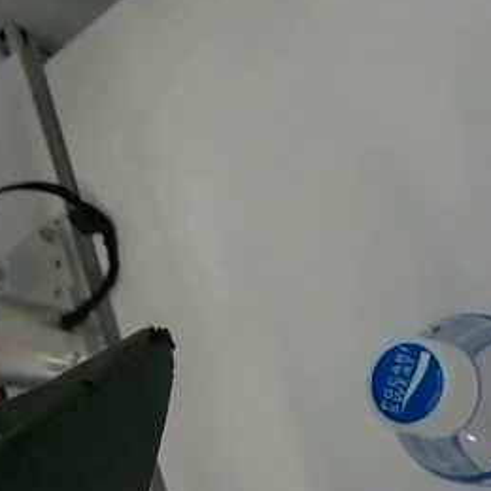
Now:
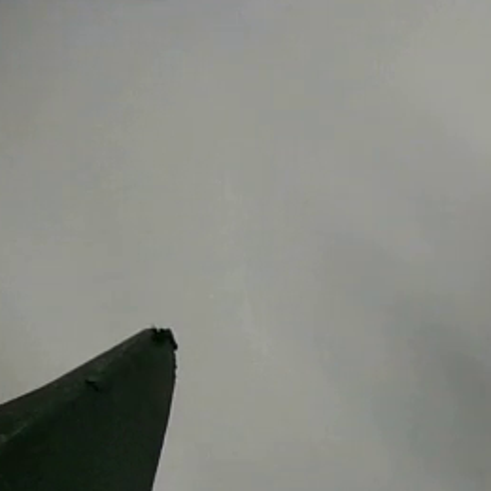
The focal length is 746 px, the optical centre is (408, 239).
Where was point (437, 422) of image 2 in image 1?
out of view
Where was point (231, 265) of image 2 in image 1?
[427, 262]
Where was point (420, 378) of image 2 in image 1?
out of view
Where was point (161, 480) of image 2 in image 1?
[300, 457]
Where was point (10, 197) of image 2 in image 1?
[208, 115]
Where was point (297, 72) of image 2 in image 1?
out of view
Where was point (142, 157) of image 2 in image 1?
[357, 117]
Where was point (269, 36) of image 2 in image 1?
out of view
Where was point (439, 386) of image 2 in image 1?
out of view
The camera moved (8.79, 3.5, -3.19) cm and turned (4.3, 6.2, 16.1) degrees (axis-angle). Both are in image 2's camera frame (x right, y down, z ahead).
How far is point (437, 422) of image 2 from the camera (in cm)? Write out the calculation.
Match in image 1: out of view, so can't triangulate
Depth by eye ≈ 41.6 cm
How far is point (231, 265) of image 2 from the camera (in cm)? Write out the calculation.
Match in image 1: (427, 262)
Lens distortion: small
Without the rotation = (427, 262) rotated by (-4.3, -6.2, -16.1) degrees = (361, 323)
Parallax in x = 361 - 231 = 130 px
Pixels from centre = 361 - 408 = -47 px
Depth = (focal length * move right - pixels from centre * move ahead) / parallax = (746 * 8.79 - (-47) * (-3.19)) / 130 = (6557.34 - 149.93) / 130 = 6407.41 / 130 = 49.3 cm
